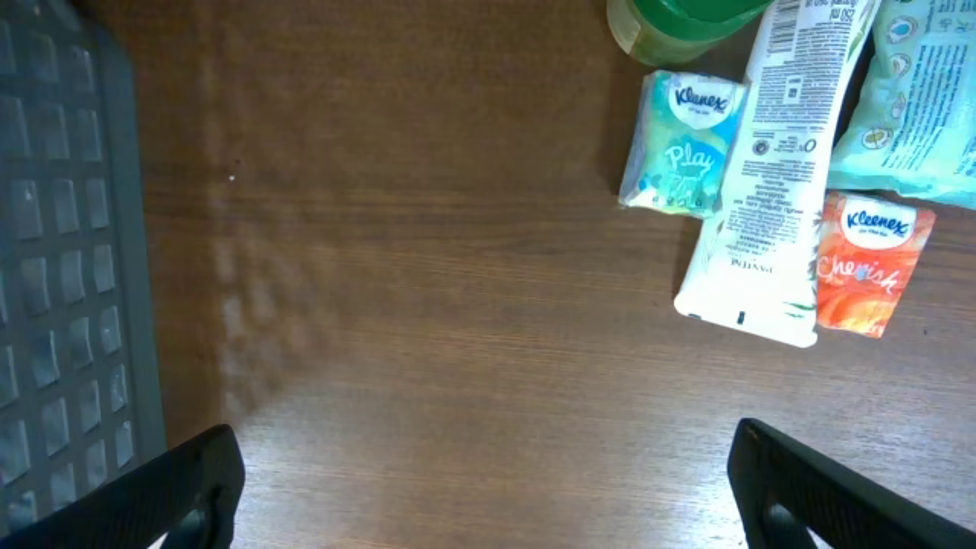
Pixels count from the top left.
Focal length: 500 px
Q: Turning the picture a quarter turn clockwise, is the crinkly orange packet at <876, 231> then above or below the green packet at <690, 112>?
A: Below
Q: If the camera pans right, does the green packet at <690, 112> leave the frame earlier or later than whatever is at the centre right now?
A: Later
Q: If the white tube gets towed away from the middle of the image, which side goes last, left or right?
A: Left
